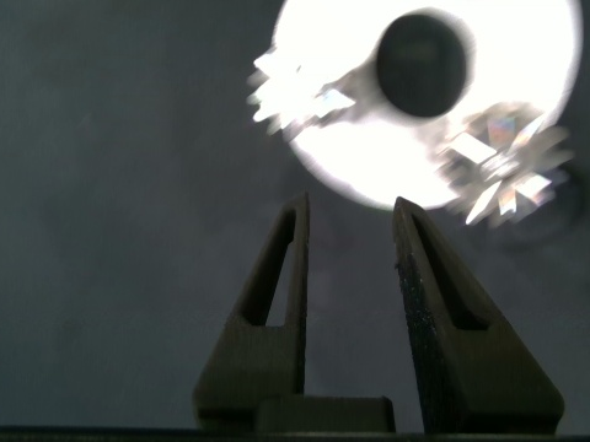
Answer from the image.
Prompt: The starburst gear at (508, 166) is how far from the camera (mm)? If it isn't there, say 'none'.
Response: 201

